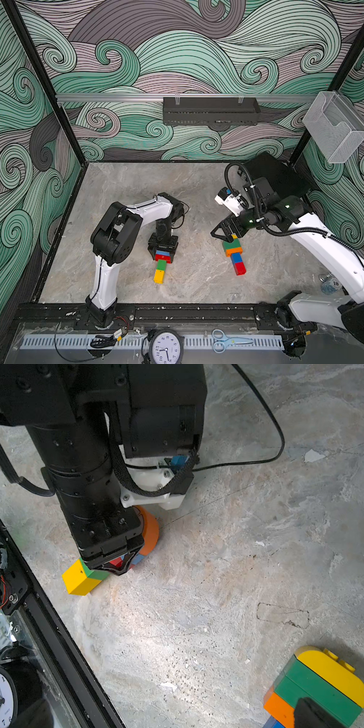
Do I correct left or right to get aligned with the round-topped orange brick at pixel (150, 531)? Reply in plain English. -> Easy: left.
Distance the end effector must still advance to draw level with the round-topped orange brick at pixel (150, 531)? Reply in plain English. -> 9.8 inches more.
